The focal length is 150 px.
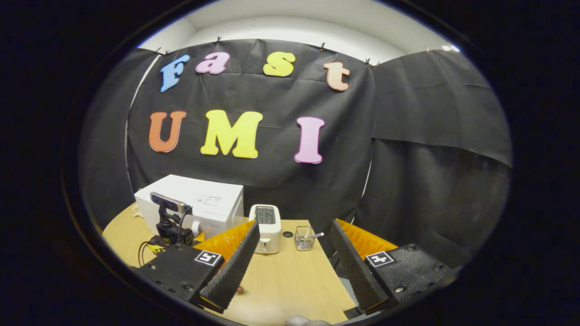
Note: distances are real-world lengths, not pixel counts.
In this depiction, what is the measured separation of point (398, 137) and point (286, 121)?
2.282 ft

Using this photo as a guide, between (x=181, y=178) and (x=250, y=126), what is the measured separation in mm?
529

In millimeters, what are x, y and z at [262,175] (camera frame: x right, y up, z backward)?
(-179, -60, -868)

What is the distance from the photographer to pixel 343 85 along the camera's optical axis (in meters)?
0.81

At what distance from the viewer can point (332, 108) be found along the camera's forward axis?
2.762 ft

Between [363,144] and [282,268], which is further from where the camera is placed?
[363,144]

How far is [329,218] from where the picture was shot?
99.0 cm

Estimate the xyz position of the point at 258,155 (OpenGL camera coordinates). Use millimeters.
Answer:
(-199, 80, -851)

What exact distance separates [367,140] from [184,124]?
1.22 metres

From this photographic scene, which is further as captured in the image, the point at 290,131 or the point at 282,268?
the point at 290,131

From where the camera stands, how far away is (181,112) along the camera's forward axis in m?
0.64

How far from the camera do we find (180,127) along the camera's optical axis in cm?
66.1

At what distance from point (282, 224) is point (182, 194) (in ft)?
1.85

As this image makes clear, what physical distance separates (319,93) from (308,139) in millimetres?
370

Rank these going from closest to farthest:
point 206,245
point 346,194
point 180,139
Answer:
point 206,245 < point 180,139 < point 346,194

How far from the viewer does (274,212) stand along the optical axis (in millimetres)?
610

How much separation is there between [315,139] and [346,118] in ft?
0.93

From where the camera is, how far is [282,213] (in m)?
0.93

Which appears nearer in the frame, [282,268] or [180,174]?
[282,268]

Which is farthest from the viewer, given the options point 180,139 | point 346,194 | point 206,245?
point 346,194

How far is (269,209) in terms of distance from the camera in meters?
0.63

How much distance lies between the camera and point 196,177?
29.89 inches

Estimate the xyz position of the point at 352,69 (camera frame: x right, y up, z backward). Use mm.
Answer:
(464, 854, -792)
